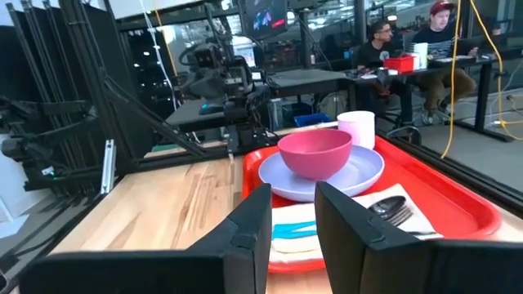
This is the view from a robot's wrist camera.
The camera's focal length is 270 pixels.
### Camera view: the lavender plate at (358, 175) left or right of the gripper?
right

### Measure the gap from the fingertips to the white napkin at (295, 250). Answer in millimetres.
270

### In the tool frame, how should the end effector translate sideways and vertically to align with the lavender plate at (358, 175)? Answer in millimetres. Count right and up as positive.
[168, -177]

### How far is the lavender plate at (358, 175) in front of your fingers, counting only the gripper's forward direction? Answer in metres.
0.372

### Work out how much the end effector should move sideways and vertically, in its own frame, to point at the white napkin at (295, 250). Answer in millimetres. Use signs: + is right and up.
[27, -195]

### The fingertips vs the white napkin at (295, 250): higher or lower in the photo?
higher

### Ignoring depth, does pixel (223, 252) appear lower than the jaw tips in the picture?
yes

